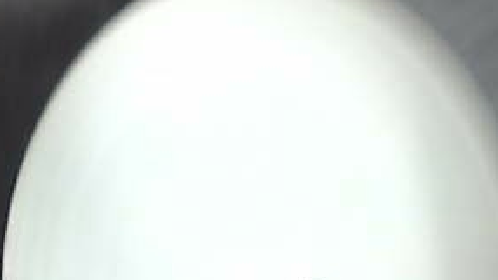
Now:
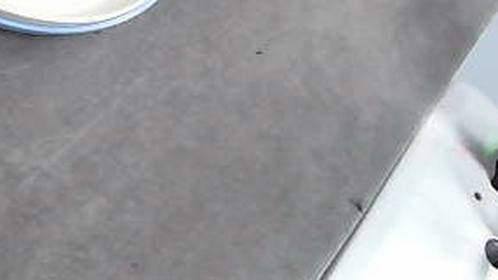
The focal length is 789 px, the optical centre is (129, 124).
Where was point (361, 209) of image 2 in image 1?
out of view
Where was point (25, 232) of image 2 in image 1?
out of view
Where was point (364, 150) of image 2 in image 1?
out of view
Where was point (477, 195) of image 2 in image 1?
out of view
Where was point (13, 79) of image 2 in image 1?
out of view
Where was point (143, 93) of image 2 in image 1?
out of view
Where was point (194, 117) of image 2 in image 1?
out of view
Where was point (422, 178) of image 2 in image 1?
out of view
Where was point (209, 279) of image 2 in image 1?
out of view
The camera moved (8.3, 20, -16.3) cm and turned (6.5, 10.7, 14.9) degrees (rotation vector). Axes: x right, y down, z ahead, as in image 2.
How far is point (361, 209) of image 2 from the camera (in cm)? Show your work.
Same point in image 1: out of view, so can't triangulate
Estimated depth ≈ 46.0 cm
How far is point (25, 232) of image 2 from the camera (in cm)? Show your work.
Same point in image 1: out of view, so can't triangulate
Estimated depth ≈ 36.6 cm
